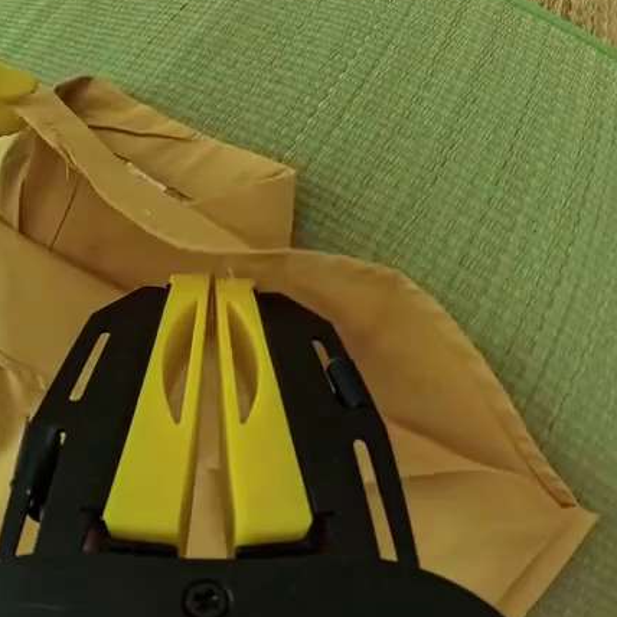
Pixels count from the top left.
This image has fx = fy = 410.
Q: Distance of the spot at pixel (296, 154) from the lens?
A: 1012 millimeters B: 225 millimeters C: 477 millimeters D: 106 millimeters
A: B
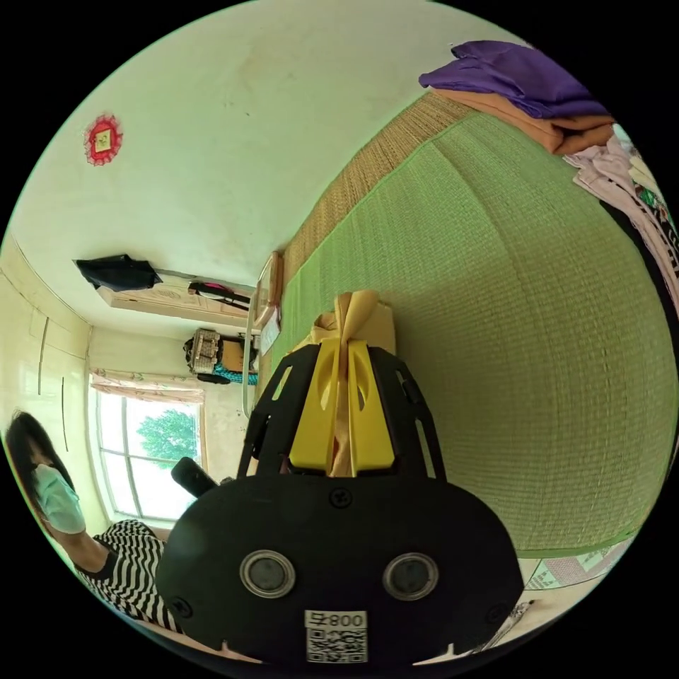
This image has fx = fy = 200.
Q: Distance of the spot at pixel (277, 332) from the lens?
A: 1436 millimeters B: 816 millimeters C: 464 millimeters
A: B
